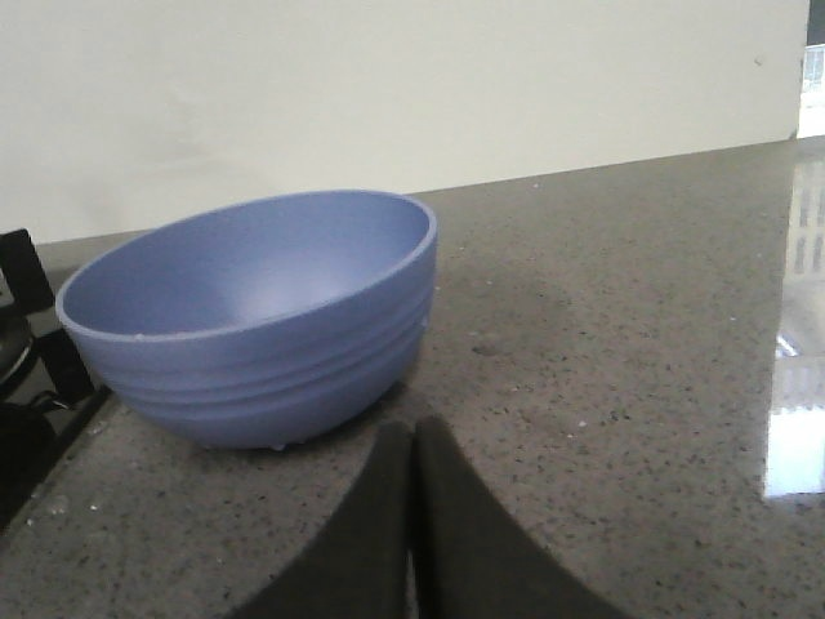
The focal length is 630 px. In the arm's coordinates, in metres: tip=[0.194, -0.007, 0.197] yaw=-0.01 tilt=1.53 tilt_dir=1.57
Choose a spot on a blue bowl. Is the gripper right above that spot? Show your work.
Blue bowl: pixel (264, 302)
Spot straight below the gripper: below the picture
Gap right in the picture ≈ -0.087 m
Gap up in the picture ≈ 0.207 m
Picture right, in the arm's axes = (cos(yaw), sin(yaw)) = (cos(-0.01), sin(-0.01)) = (1.000, -0.010)
Picture up, in the arm's axes = (-sin(yaw), cos(yaw)) = (0.010, 1.000)
Move = gap right * picture right + gap up * picture up = -0.087 * (1.000, -0.010) + 0.207 * (0.010, 1.000) = (-0.085, 0.208) m
New position = tip + move = (0.194, -0.007) + (-0.085, 0.208) = (0.109, 0.201) m
Length of the move = sqrt((-0.085)^2 + 0.208^2) = 0.225 m
Lined up (within 0.02 m)? 0.225 >= 0.02, so no
